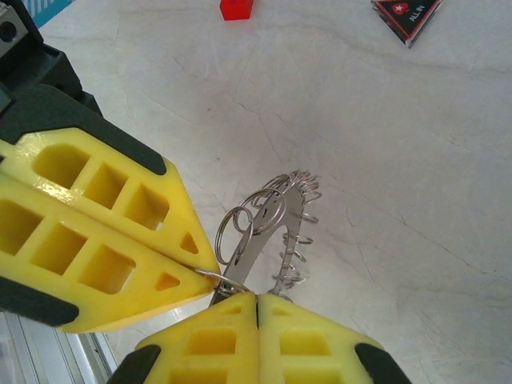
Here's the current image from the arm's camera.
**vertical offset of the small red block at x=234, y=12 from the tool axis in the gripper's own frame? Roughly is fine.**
Up by 0.10 m.

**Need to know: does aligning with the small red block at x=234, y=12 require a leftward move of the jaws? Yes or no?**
Yes.

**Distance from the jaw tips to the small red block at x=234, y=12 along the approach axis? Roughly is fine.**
Around 0.34 m.

